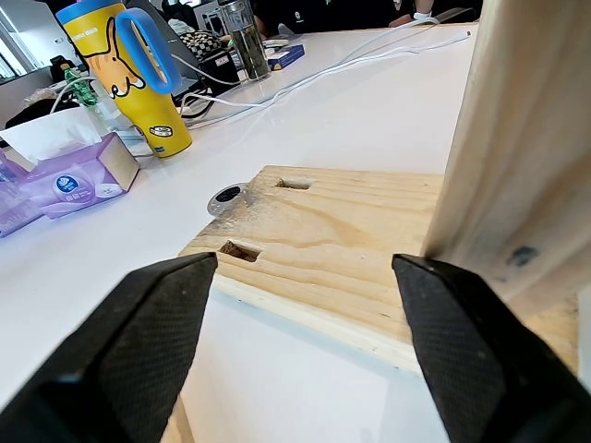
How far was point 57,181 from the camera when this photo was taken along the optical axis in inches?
14.61

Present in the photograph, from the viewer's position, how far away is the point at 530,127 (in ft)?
0.22

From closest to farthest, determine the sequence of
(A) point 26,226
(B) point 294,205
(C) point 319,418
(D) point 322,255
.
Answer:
(C) point 319,418, (D) point 322,255, (B) point 294,205, (A) point 26,226

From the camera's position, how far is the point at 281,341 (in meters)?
0.16

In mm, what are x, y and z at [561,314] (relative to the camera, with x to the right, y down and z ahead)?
(96, 26, 102)

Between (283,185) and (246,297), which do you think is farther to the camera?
(283,185)

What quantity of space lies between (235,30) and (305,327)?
68.8 cm

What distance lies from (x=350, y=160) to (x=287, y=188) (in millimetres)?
91

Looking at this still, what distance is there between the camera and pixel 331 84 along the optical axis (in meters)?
0.50

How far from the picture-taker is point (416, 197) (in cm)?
19.1

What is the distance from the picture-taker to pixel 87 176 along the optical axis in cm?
37.5

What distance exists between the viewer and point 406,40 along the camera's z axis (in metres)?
0.56

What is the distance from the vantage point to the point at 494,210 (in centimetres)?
7.6

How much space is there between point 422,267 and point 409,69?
0.48 m

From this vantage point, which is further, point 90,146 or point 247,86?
point 247,86

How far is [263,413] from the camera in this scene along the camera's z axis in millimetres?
138

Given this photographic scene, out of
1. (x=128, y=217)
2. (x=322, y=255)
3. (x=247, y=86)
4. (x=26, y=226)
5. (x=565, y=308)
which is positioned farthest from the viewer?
(x=247, y=86)

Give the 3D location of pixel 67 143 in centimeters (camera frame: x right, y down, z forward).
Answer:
(-32.2, -13.6, 38.5)

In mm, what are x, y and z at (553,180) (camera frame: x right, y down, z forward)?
(65, -16, 71)

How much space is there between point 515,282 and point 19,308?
0.38 meters

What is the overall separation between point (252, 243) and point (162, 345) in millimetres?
138

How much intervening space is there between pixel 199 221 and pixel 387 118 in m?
0.25

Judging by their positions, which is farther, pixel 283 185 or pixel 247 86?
pixel 247 86
